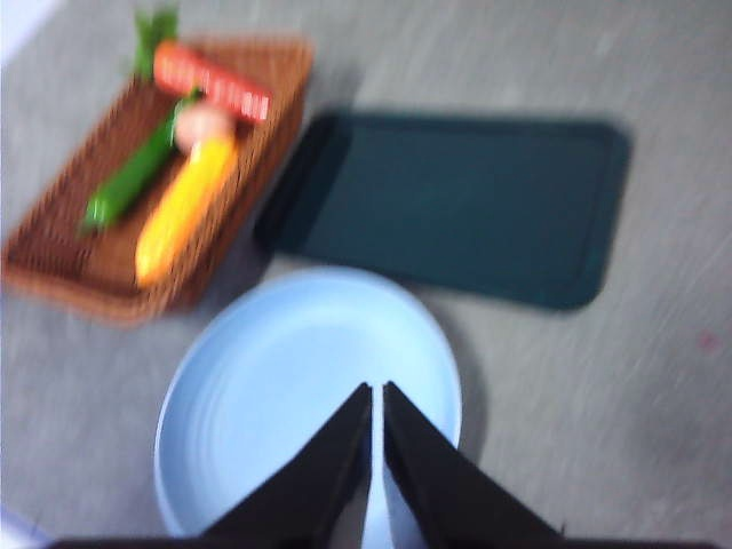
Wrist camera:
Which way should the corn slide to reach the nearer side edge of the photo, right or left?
left

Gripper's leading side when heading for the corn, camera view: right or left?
left

